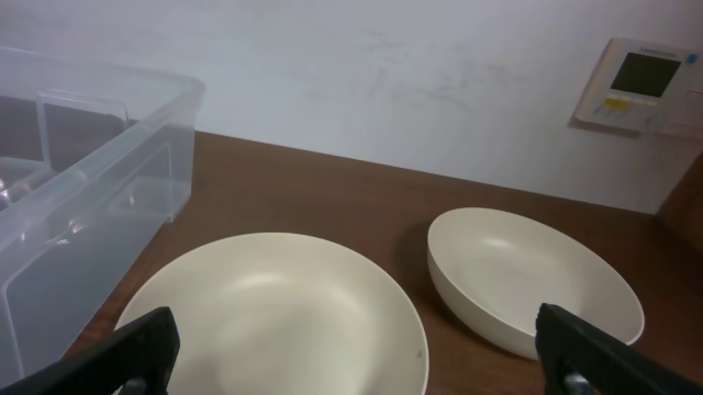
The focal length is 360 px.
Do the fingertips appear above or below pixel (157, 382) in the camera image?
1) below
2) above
2
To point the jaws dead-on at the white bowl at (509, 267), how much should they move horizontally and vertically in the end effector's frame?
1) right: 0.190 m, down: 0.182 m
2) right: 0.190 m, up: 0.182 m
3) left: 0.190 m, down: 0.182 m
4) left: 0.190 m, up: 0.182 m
1
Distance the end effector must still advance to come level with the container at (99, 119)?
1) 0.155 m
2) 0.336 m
2
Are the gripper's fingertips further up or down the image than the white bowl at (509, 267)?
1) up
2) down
2
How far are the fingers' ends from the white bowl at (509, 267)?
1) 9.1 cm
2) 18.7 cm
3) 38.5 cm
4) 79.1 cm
3
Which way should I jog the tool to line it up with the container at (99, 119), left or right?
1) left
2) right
1
